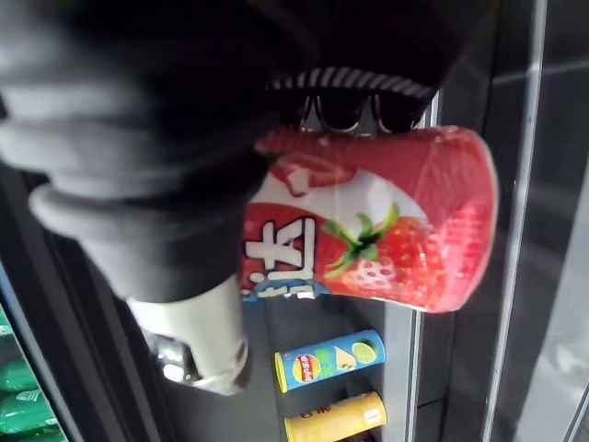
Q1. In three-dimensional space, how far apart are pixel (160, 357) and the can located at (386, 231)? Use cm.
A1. 7.1 centimetres

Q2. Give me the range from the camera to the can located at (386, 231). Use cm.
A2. 8.1 centimetres

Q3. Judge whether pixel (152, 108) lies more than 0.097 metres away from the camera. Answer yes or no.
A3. No

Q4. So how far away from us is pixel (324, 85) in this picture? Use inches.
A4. 2.8 inches

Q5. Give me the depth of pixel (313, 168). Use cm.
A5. 8.2 centimetres

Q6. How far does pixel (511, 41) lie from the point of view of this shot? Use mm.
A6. 507 millimetres

